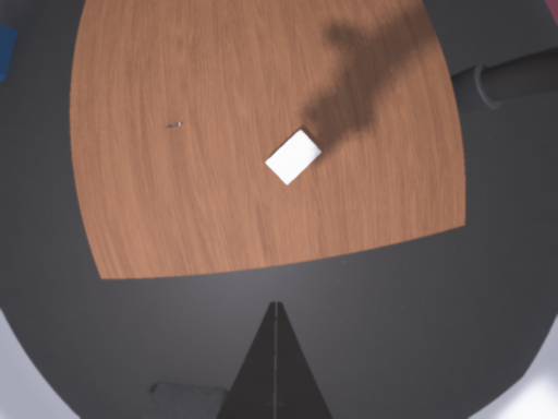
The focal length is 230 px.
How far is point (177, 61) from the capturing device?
26.0 cm

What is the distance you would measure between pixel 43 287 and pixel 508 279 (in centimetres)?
391.2

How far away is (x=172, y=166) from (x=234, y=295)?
0.92 metres

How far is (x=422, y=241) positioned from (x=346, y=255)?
1.430 ft

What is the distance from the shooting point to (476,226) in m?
1.00

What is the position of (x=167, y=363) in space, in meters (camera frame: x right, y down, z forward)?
(-0.776, 1.072, 1.184)

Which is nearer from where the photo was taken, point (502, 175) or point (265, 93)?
point (265, 93)

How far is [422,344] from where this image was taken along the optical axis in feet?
3.81

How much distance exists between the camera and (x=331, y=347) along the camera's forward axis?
3.724 ft

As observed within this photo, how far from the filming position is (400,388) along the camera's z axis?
1.26 metres

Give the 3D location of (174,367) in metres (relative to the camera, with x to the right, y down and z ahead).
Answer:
(-0.721, 1.091, 1.188)

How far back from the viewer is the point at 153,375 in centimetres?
122.5

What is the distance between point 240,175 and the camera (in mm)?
293

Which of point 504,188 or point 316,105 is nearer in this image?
point 316,105

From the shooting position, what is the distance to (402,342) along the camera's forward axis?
3.759 ft

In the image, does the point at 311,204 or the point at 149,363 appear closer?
the point at 311,204

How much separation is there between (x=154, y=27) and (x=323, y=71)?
0.29 m

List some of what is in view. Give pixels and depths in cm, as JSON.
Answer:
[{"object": "block", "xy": [293, 157], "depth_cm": 27.0}]
